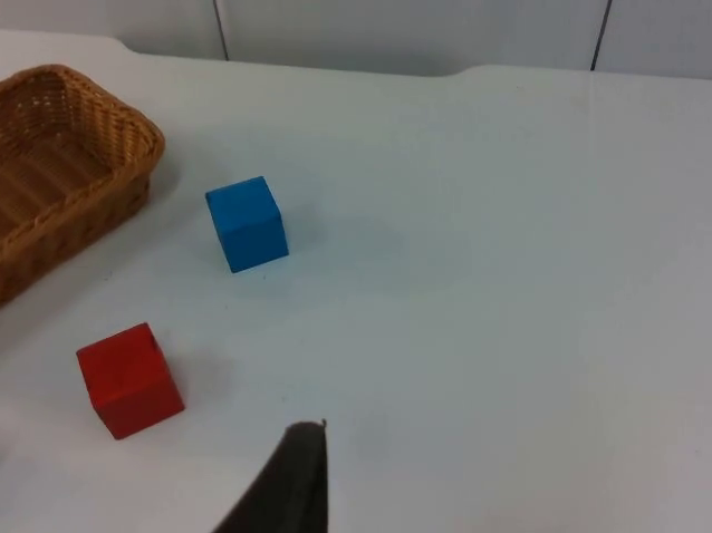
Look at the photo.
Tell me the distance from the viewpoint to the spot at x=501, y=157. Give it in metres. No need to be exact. 0.62m.
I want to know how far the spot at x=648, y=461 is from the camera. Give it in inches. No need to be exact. 17in.
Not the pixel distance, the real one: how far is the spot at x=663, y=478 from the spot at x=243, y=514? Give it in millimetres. 411mm.
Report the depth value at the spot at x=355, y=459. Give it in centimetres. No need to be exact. 44cm.
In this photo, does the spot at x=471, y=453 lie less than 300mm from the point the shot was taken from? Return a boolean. False
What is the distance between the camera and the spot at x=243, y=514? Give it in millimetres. 86mm.
